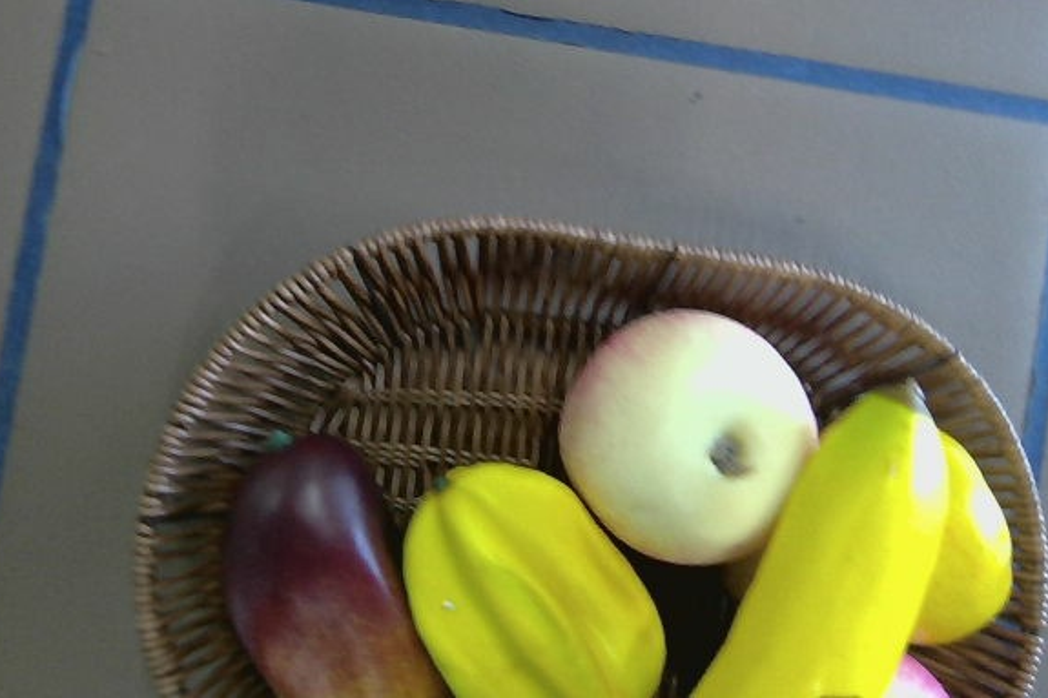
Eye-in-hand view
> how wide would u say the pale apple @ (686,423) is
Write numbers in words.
Seventy-one millimetres.
